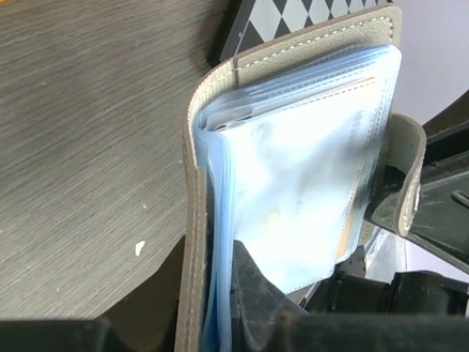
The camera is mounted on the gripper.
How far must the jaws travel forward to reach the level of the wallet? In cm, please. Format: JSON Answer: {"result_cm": 4.3}
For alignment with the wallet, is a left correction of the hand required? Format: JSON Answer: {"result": false}
